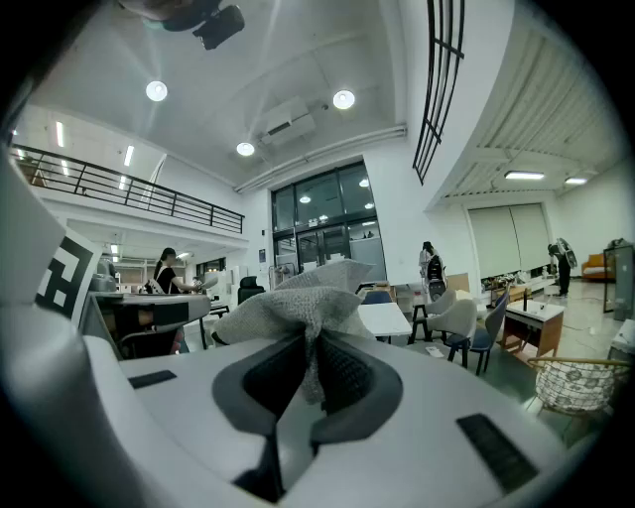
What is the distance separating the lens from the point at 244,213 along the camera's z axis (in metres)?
5.445

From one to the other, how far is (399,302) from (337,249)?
2.158 meters

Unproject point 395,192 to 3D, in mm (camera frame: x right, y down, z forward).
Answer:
(2171, -1721, 3528)

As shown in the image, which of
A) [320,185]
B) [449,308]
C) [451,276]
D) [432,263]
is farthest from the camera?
[320,185]

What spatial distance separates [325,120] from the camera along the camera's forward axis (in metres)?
3.560

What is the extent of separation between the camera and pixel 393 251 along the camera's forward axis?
3.467 m

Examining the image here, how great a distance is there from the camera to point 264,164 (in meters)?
4.924

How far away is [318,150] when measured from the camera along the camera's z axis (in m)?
3.918

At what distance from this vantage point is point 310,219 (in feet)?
15.676

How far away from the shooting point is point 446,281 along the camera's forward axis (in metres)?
2.047

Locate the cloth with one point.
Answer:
(304,304)

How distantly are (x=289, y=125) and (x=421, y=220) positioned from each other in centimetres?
404.4

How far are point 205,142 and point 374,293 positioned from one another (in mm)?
5791

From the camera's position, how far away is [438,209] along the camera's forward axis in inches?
119.84

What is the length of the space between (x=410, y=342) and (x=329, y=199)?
172.28 inches

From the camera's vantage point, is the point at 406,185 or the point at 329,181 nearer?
the point at 406,185

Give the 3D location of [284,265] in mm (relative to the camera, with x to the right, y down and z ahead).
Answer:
(-928, 254, 4579)

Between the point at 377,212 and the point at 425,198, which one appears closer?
the point at 425,198
